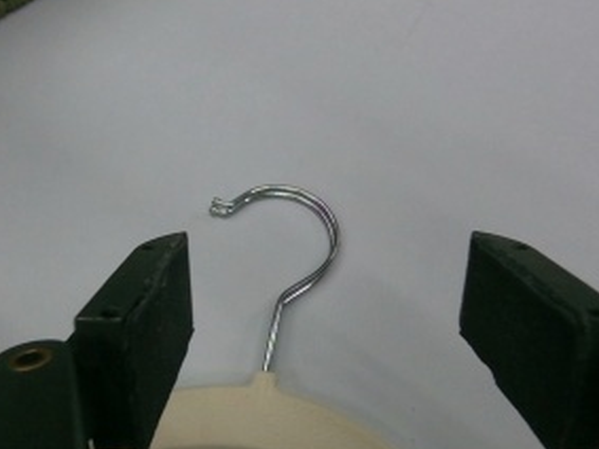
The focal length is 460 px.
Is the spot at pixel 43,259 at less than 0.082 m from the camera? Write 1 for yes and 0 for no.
0
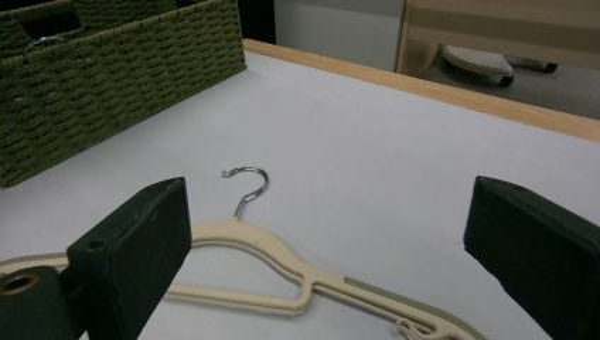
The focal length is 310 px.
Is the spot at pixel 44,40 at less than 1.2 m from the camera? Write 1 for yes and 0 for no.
1
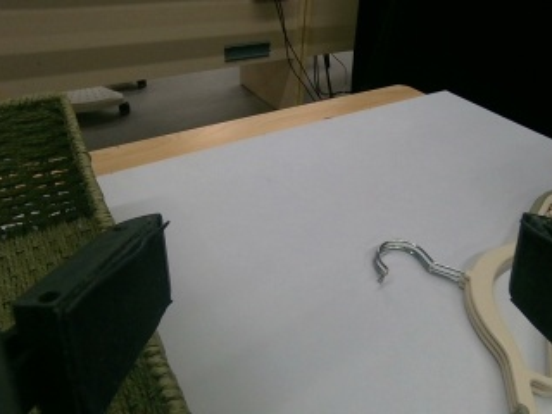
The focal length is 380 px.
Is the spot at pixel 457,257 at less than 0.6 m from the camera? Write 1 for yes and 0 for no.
1
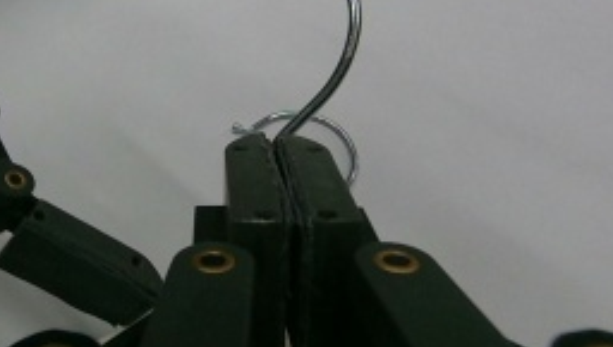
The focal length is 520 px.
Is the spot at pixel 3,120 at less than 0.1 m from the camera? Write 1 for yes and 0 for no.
0
